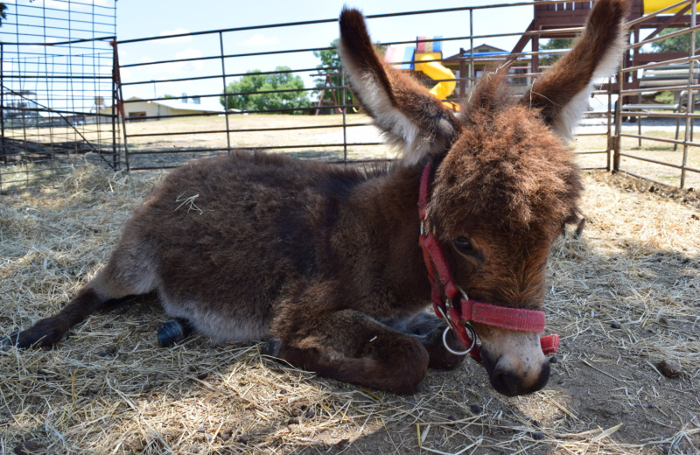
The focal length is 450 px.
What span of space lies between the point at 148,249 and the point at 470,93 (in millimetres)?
2512

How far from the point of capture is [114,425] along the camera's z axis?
222 cm

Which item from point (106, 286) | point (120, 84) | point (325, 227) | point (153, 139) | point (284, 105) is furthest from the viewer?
point (284, 105)

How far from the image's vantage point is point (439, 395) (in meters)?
2.48

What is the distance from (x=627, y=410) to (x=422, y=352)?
1109 millimetres

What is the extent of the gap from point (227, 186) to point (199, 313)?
3.14 feet

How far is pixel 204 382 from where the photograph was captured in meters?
2.59

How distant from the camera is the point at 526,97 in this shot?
8.09 ft

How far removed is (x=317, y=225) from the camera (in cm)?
295

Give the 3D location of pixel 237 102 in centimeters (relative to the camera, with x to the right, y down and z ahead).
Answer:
(-1543, -1711, 6222)

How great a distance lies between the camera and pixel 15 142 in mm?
9602

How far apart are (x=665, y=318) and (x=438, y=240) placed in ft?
7.68

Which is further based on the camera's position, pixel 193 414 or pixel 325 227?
pixel 325 227

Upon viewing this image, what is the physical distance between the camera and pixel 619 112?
815cm

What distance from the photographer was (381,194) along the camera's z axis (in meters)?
2.80

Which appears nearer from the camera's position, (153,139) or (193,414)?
(193,414)

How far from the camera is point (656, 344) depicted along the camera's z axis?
3.00 metres

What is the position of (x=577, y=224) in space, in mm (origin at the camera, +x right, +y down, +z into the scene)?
(1089, -15, 2176)

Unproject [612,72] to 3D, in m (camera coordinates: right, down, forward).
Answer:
(1.40, -0.83, 2.42)

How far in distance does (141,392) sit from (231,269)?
2.96 ft

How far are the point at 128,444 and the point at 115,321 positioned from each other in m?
1.50

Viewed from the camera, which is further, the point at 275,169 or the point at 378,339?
the point at 275,169

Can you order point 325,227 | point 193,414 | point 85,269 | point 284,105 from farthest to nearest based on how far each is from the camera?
point 284,105, point 85,269, point 325,227, point 193,414
